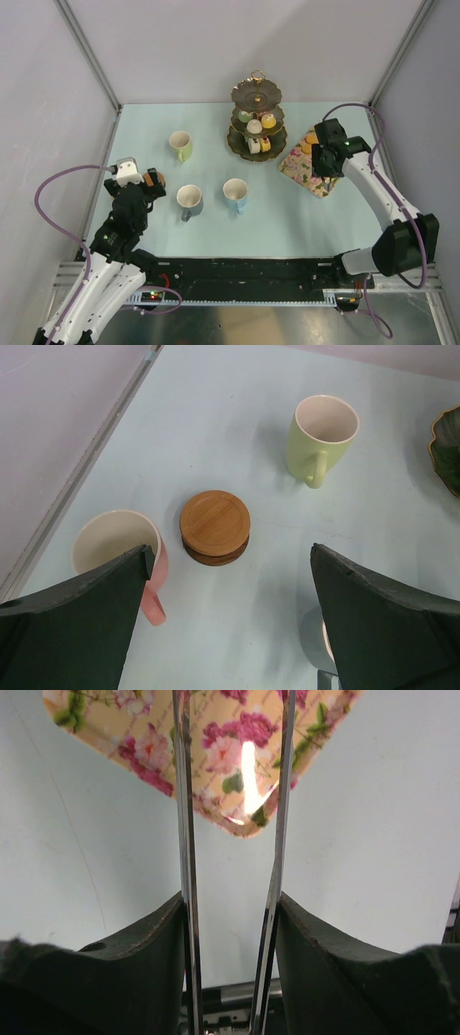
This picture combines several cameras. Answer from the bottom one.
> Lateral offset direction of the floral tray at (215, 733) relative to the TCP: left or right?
left
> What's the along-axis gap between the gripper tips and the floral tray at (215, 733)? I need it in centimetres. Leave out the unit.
16.5
